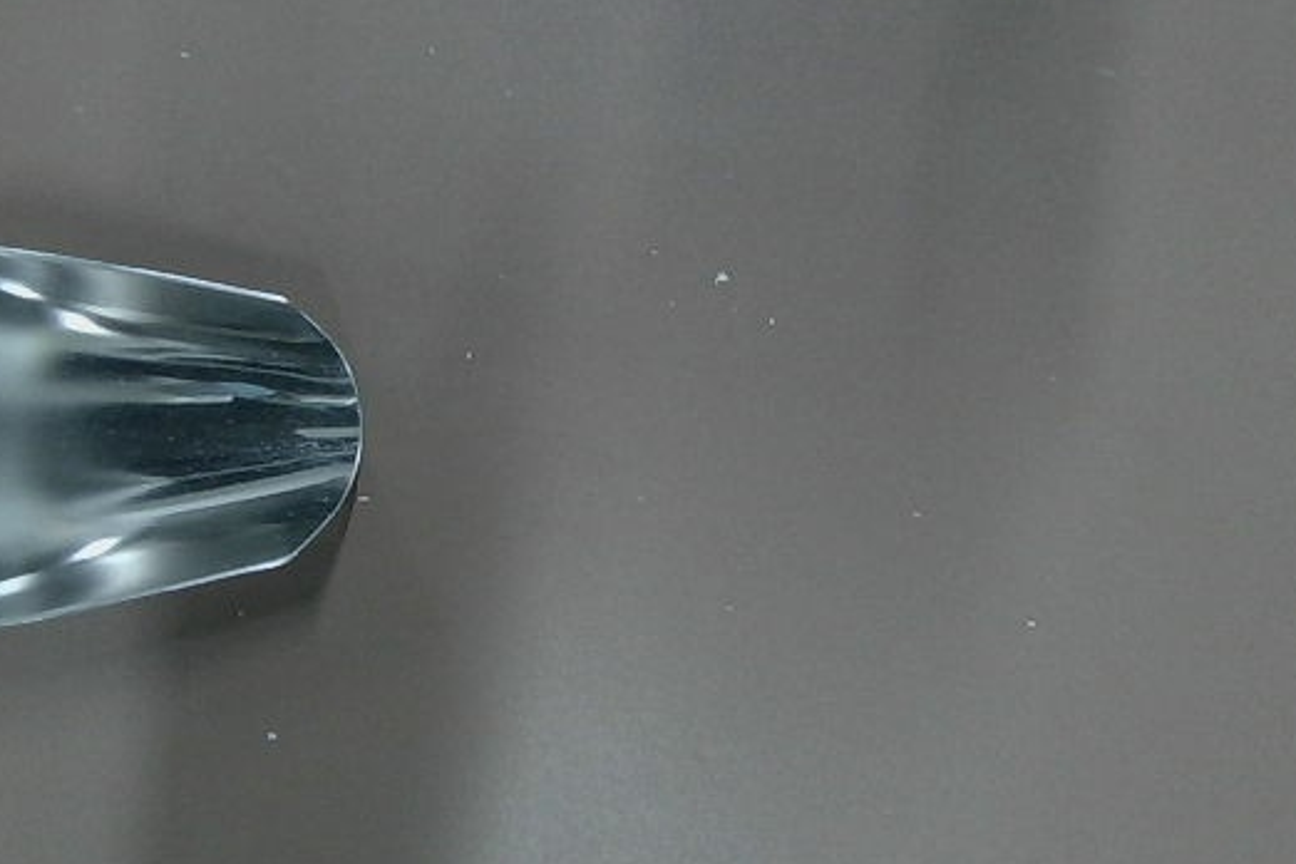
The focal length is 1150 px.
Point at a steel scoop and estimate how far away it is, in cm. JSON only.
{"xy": [1, 435], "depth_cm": 30.9}
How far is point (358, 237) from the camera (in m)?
0.317
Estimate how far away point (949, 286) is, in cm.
30.1
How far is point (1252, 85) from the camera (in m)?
0.292
